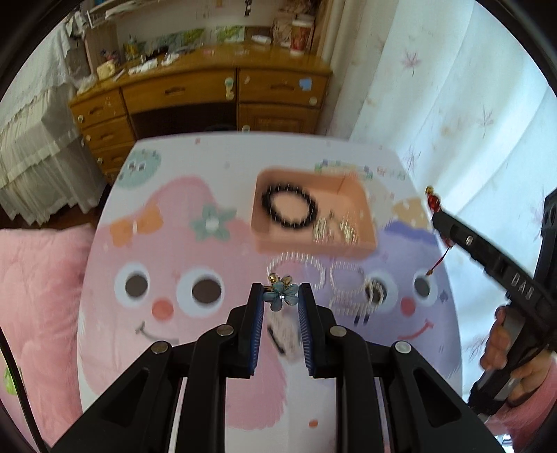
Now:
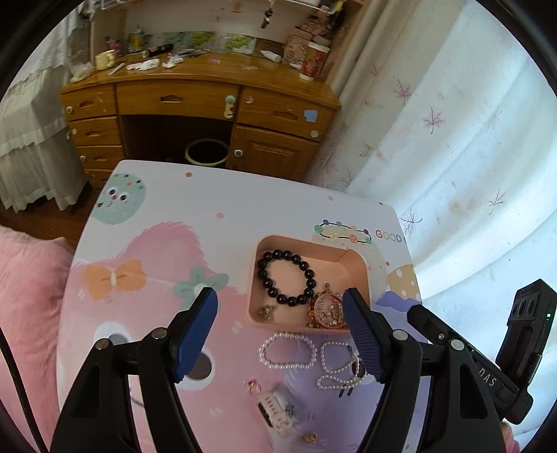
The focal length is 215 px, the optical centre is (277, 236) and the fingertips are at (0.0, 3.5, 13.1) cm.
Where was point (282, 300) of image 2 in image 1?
[286, 224]
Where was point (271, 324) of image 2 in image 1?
[277, 244]
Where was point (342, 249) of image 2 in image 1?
[338, 176]
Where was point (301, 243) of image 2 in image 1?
[300, 175]
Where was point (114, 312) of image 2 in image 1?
[134, 253]
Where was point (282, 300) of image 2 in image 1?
[287, 224]
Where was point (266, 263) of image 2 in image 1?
[269, 195]
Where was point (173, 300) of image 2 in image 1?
[187, 234]
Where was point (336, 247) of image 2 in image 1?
[334, 177]
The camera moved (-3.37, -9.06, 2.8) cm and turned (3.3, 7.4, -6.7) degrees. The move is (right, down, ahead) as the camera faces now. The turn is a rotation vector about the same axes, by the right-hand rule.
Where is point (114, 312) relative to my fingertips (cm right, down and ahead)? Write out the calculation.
Match in image 1: (134, 253)
Lens distortion: too large to triangulate
Depth by eye ≈ 22.1 cm
Right of the camera ≈ -22.8 cm
Down from the camera ≈ 10.5 cm
Offset = (right, down, depth) - fingertips = (-22.8, 10.5, 22.1) - (0.0, 3.5, 13.1) = (-22.8, 7.0, 9.0) cm
If I closed now, would that point be between the fingertips? no
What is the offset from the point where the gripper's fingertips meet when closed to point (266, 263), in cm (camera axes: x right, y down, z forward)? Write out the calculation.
Match in image 1: (269, 195)
Lens distortion: small
Corrected for the turn = (269, 195) rotated by (-3.3, -7.4, 6.7) degrees = (245, 205)
Shift in y = 205 - 263 = -58 px
Pixels from centre = 205 - 236 = -31 px
Depth = (focal length · move down - pixels from centre · move ahead) / shift = (215 · (-9.06) - (-31) · 2.8) / (-58) = (-1947.9 - (-86.8)) / (-58) = -1861.1 / (-58) = 32.1 cm
Right of the camera = (x - centre x) · depth / focal length = (266 - 277) · 32.1 / 215 = -1.6 cm
Down from the camera = (y - centre y) · depth / focal length = (263 - 236) · 32.1 / 215 = 4.0 cm
Offset = (right, down, depth) - fingertips = (-1.6, 4.0, 32.1) - (0.0, 3.5, 13.1) = (-1.6, 0.5, 19.0) cm
If I closed now, would that point be between the fingertips? no
